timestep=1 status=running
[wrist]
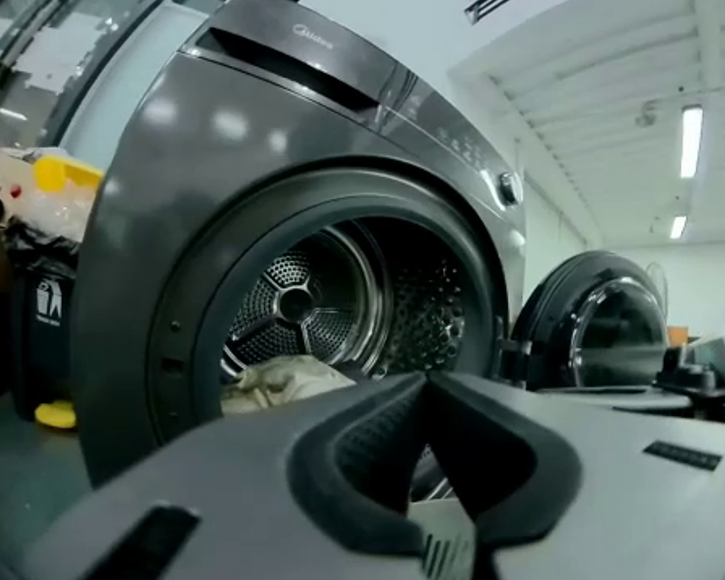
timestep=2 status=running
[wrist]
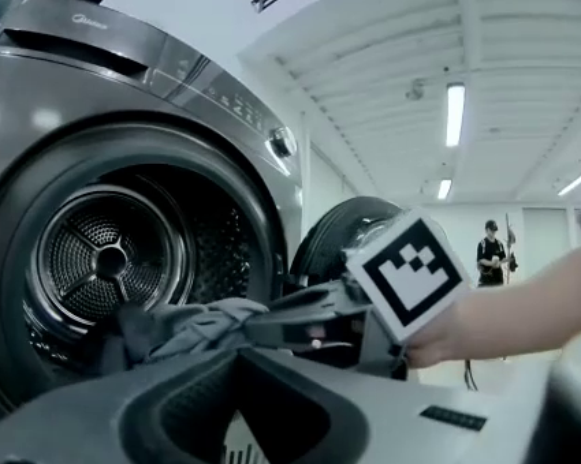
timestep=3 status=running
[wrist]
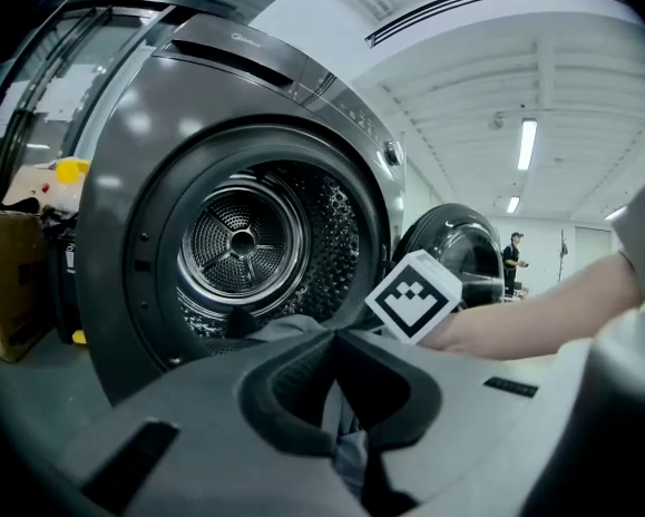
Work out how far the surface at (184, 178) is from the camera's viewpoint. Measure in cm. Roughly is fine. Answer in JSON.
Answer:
{"answer_cm": 14}
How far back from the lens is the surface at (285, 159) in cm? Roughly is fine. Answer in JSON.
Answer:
{"answer_cm": 21}
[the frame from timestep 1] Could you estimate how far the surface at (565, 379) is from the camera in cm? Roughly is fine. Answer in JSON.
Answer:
{"answer_cm": 30}
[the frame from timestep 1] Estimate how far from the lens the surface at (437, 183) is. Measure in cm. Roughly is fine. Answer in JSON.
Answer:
{"answer_cm": 27}
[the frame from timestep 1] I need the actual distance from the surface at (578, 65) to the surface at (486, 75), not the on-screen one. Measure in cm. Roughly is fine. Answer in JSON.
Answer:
{"answer_cm": 83}
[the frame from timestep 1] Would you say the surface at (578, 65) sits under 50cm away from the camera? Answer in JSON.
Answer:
{"answer": false}
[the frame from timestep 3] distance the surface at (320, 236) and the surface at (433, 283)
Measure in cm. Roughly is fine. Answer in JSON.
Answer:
{"answer_cm": 60}
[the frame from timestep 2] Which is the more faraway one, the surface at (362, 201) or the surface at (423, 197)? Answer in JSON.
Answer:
{"answer": "surface at (423, 197)"}
